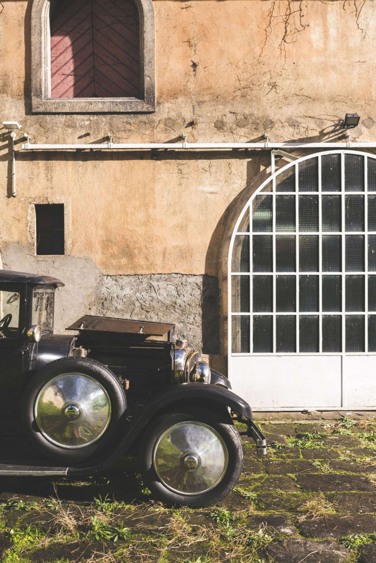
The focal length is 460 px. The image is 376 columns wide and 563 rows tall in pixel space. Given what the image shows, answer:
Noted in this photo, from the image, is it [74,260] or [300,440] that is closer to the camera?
[300,440]

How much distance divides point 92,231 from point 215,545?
4.25 metres

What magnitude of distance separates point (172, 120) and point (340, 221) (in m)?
2.61

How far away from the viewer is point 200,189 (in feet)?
20.4

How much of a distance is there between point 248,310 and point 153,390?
97.0 inches

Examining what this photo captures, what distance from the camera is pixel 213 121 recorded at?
20.5ft

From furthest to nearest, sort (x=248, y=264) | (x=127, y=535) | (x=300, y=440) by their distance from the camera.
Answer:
1. (x=248, y=264)
2. (x=300, y=440)
3. (x=127, y=535)

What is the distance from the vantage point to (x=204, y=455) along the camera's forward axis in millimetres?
3462

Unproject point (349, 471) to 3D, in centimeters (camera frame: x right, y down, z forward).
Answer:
(150, 177, 429)

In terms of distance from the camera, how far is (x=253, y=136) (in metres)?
6.26

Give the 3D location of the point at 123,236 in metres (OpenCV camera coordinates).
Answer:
(-0.86, -0.59, 6.19)

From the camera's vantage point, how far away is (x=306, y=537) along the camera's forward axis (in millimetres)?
3148

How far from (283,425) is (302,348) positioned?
40.3 inches

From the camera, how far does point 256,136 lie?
20.5 feet

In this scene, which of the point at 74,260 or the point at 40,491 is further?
the point at 74,260

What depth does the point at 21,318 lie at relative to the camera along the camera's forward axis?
369 cm

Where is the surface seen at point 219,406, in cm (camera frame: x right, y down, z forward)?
(25, 98, 362)

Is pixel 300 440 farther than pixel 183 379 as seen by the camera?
Yes

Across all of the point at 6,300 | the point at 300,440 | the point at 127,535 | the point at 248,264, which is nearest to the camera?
the point at 127,535

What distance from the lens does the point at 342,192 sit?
616 cm

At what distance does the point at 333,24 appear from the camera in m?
6.31

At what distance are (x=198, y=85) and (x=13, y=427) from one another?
4.83 meters

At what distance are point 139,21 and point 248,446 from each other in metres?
5.64
